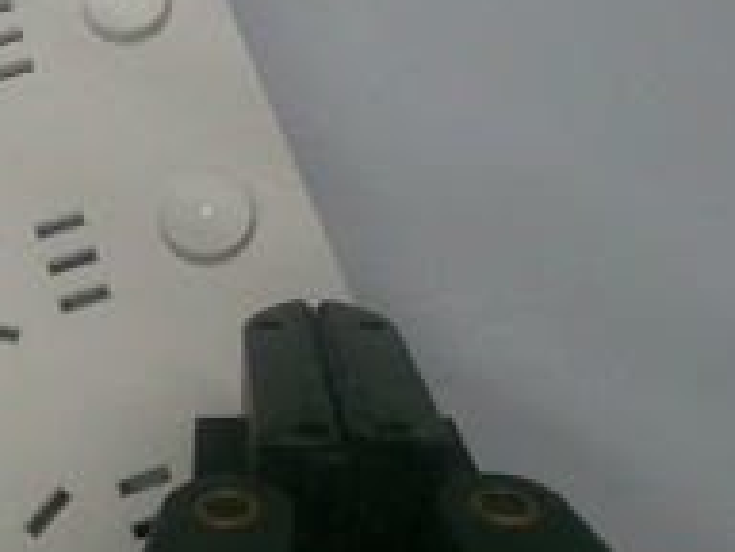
(1) Depth reading at the point at [277, 201]?
Solution: 13.0 centimeters.
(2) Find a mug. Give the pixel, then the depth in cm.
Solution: No mug in this image.
(3) Guess how far the point at [671, 128] is from the lens.
Solution: 18.9 centimeters.
(4) Find a round button and give the pixel.
Solution: [208, 216]
